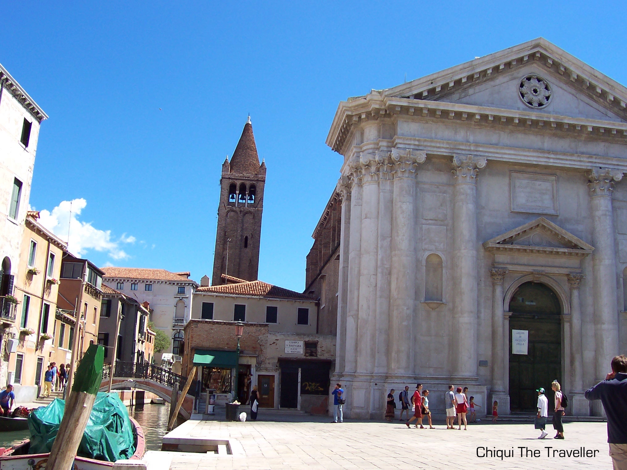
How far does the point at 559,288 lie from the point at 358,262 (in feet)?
25.2

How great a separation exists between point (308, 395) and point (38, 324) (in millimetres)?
12994

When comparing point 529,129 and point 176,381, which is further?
point 176,381

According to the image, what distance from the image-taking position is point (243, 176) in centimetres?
7700

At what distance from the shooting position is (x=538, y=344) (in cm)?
2408

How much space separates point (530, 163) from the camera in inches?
969

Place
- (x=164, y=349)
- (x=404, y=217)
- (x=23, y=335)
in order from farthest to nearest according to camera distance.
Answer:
(x=164, y=349) → (x=23, y=335) → (x=404, y=217)

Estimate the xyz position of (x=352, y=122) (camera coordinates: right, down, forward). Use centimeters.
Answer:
(153, -437, 2500)

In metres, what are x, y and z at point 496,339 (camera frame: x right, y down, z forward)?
(6.64, 3.81, 23.39)

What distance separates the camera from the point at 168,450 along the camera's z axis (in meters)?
13.8

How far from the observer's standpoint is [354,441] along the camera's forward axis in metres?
14.3

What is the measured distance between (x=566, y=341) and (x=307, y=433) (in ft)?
40.5

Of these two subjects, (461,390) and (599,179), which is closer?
(461,390)

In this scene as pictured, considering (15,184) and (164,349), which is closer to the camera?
(15,184)

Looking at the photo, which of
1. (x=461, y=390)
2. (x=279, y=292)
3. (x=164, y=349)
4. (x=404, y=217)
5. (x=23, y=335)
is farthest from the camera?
(x=164, y=349)

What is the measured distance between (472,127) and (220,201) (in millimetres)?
54468

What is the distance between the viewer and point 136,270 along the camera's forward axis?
79438mm

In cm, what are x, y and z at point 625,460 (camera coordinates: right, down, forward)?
(281, 203, 580)

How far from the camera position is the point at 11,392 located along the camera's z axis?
19656mm

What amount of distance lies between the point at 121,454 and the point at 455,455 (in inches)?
245

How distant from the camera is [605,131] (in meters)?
25.1

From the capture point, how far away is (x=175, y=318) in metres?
75.7

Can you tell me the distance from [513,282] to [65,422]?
1864 centimetres
